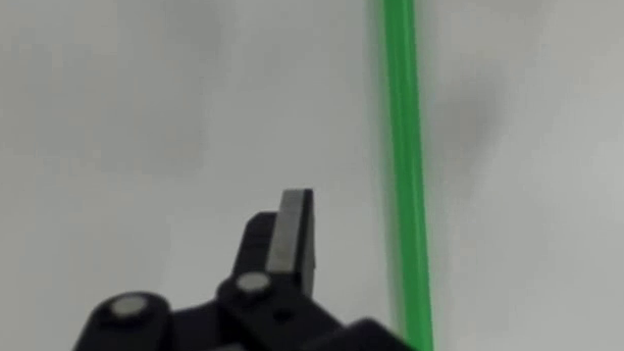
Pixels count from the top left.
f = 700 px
> distance from camera to the point at (613, 148)?
Roughly 7.6 in
> How far from the point at (480, 302) is the point at (276, 312)?
Roughly 4.5 in
> How far does the point at (276, 312) lie from the point of view of this shot?
Roughly 4.3 in
> Tell me how far it is between the point at (518, 311) and the point at (613, 148).
Roughly 2.2 in
> Find out if the point at (480, 302) is farther than 4 in from the camera
Write 1 for yes and 0 for no.
1
